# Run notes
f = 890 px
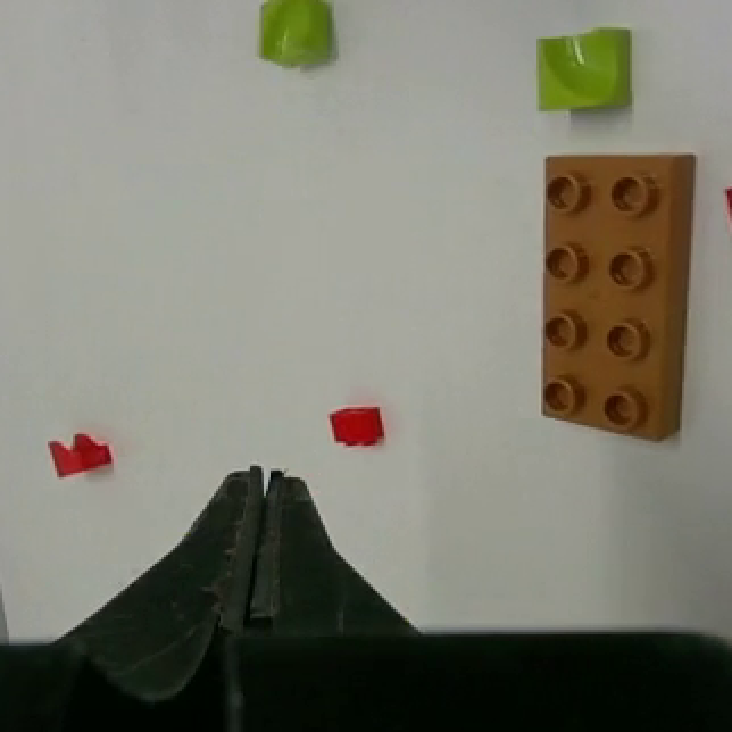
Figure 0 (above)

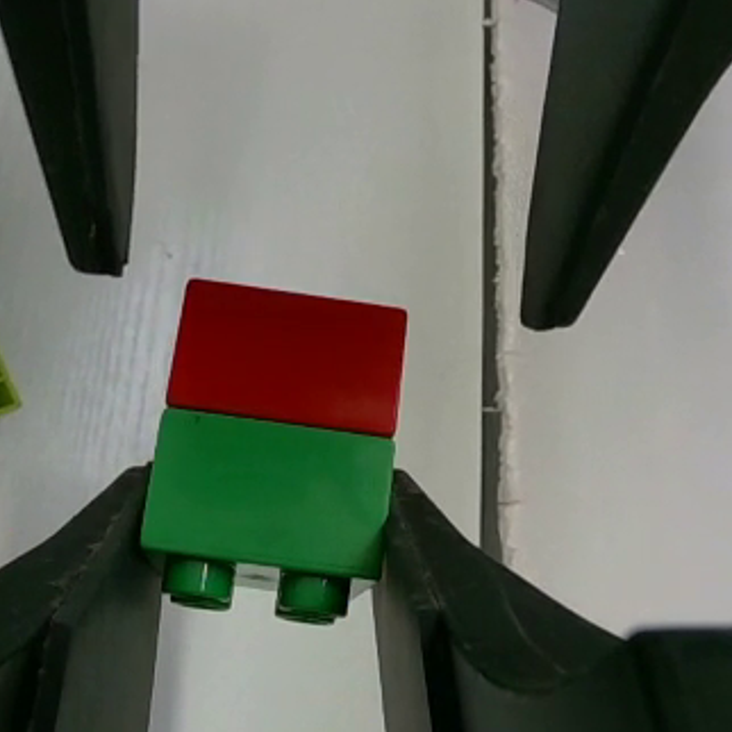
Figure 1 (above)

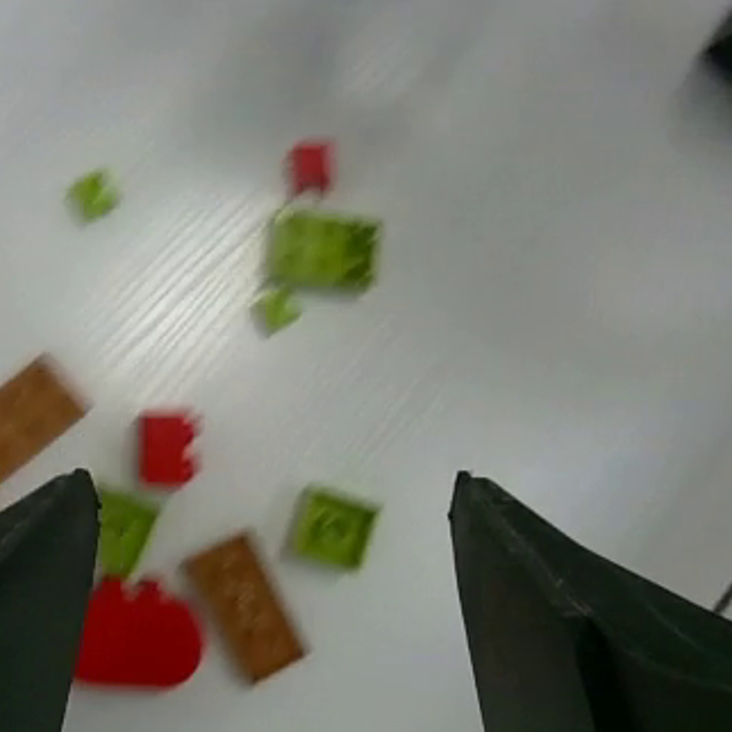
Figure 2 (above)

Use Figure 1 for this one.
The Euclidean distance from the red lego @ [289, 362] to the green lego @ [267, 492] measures 18mm.
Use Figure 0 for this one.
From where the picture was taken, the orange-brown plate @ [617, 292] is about 198mm away.
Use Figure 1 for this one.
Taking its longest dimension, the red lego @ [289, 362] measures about 31mm.
